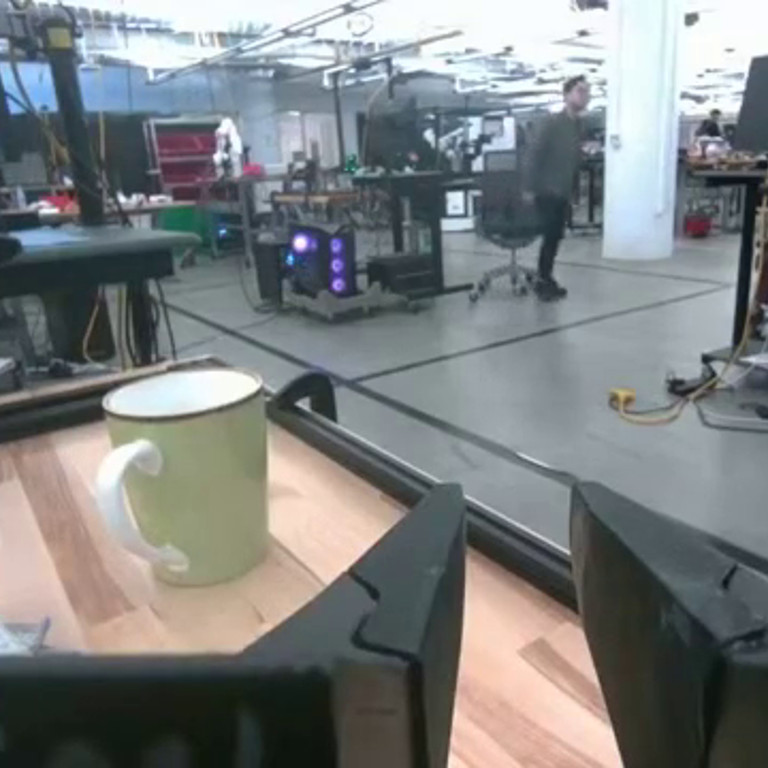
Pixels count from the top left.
Tell me whether the jaws would still fall short of the cream mug once pushed 100 mm along their axis. Reply YES or NO. Answer: YES
How should I move, left or right, to get my gripper in line with the cream mug? Reply in plain English. Answer: Going by the photo, left.
Give the distance from the end effector fingertips to the handle @ column 137, row 455. Report lengths in mm. Reply in plain English. Answer: Distance is 332 mm.
